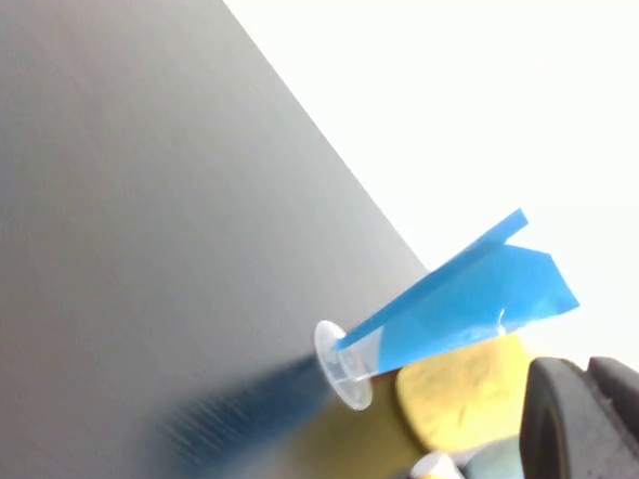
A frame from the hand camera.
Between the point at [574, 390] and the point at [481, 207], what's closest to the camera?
The point at [574, 390].

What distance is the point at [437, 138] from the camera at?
Approx. 629 millimetres.

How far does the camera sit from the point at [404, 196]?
Approx. 669 millimetres.

